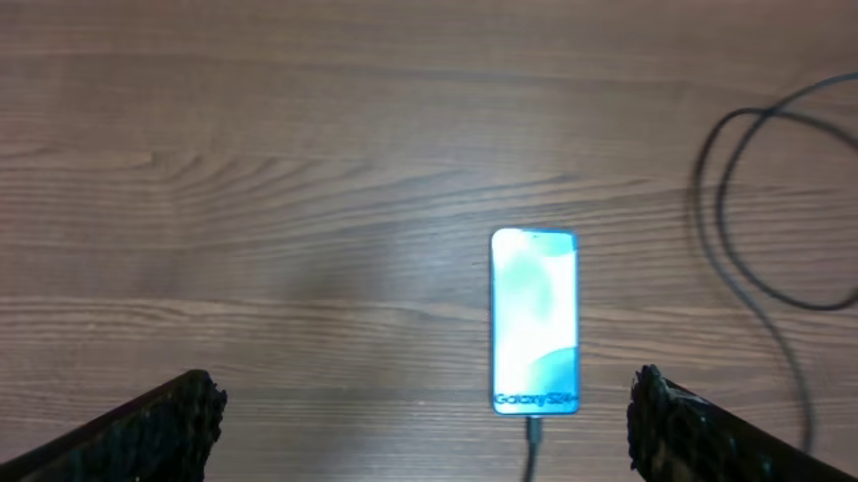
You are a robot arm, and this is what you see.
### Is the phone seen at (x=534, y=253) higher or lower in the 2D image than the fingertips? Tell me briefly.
The phone seen at (x=534, y=253) is higher in the 2D image.

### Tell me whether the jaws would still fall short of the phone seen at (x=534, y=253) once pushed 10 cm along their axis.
Yes.

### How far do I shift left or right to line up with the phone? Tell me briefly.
Around 9.1 cm right.

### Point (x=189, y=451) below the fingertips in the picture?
Yes.

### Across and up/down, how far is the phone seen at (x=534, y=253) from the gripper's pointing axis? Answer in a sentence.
You'd move 9.1 cm right and 10.5 cm down.

